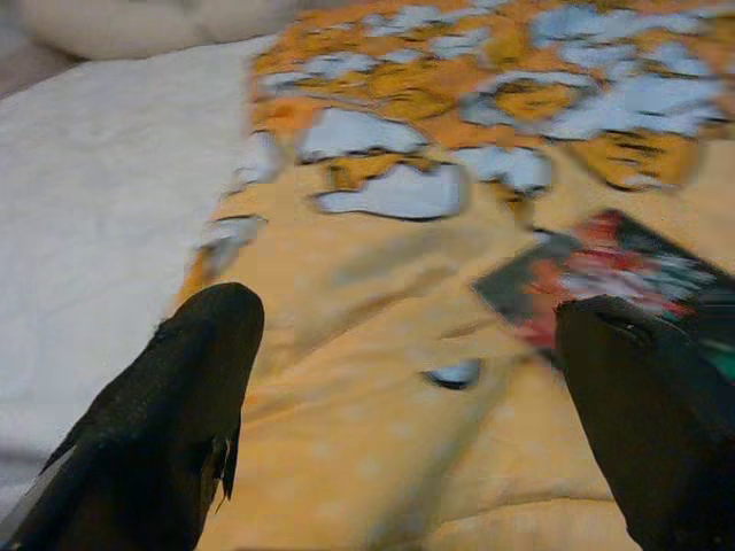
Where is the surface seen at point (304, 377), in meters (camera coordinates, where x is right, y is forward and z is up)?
(-0.038, 0.280, -0.058)

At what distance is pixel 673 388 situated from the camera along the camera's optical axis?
0.213 feet

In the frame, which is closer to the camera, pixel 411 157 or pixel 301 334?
pixel 301 334

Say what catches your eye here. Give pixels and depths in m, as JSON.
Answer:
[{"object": "book", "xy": [609, 281], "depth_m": 0.320}]

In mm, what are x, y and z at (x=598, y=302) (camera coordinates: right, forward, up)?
(44, 89, -4)

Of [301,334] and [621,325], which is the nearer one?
[621,325]

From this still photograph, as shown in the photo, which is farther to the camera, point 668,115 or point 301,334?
point 668,115

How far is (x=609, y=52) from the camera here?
0.673 metres

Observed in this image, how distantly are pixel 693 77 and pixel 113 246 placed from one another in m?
0.701

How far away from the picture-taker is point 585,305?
0.295 feet

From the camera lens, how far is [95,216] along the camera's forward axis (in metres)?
0.597

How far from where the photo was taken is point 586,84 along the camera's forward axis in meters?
0.601

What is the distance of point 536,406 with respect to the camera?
0.272 meters

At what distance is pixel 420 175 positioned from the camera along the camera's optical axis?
444 mm

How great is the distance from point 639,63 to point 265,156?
0.504 metres

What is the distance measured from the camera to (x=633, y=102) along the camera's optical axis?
0.525 meters

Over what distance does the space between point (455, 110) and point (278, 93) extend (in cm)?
23.8
